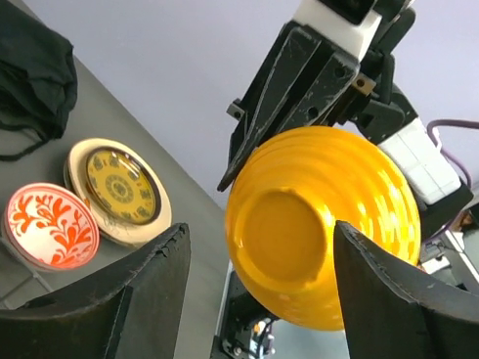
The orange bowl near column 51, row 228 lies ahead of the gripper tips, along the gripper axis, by 18.4 centimetres.
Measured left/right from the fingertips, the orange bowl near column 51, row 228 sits 26.9 centimetres left.
